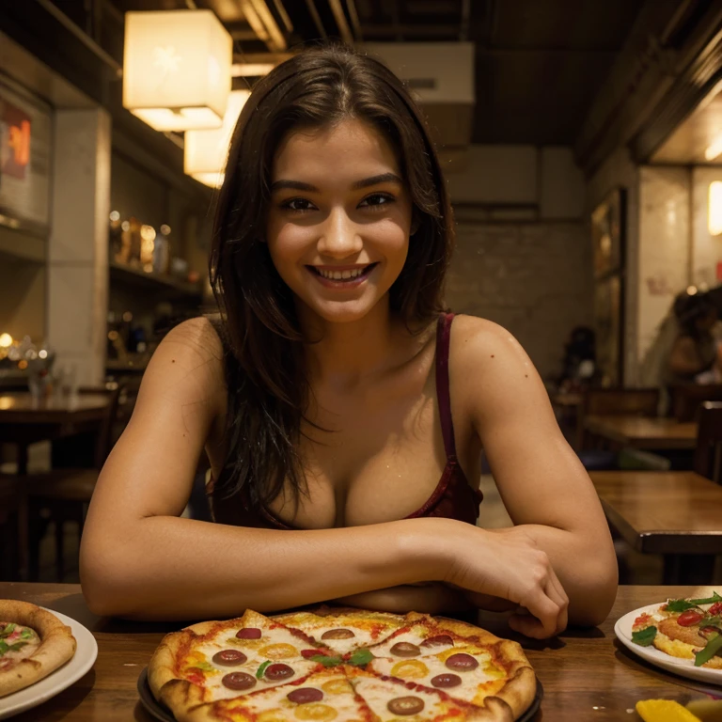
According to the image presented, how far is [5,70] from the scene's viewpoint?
5.65m

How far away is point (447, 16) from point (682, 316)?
337cm

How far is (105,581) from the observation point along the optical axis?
1055 mm

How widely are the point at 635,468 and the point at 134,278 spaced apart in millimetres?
5505

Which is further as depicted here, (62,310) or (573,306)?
(573,306)

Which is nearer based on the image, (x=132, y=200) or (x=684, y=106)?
(x=684, y=106)

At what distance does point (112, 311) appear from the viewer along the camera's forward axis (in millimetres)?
7840

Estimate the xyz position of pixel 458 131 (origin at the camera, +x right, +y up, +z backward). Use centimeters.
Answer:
(95, 224, -768)

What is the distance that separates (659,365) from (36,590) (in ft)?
24.0

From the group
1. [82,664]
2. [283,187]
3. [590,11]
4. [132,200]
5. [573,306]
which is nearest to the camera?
[82,664]

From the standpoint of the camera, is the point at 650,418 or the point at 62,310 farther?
the point at 62,310

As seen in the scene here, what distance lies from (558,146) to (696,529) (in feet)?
32.4

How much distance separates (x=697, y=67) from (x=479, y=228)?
5.82m

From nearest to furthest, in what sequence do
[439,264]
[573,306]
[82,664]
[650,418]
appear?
[82,664], [439,264], [650,418], [573,306]

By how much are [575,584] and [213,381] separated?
0.72 meters

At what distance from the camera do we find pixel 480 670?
33.0 inches

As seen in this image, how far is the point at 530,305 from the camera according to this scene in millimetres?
11328

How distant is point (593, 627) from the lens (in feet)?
3.58

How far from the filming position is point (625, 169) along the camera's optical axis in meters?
8.30

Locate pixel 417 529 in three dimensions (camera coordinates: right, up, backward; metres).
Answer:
(0.08, -0.23, -1.08)

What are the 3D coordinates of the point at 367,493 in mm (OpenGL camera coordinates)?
(11, -240, -1432)

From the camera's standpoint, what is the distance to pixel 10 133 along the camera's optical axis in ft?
19.2

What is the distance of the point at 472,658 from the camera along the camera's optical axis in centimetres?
86
